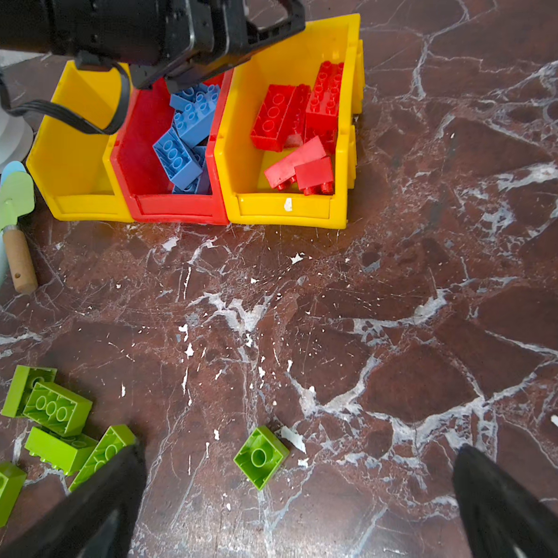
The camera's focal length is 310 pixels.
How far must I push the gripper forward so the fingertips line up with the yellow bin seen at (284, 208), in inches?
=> It's 9.2in.
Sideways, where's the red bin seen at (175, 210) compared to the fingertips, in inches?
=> Around 4.9in left.
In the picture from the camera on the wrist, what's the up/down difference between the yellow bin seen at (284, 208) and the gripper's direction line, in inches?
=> 0.4in up in the wrist view.
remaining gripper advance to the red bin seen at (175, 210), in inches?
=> The red bin seen at (175, 210): 10.7in.
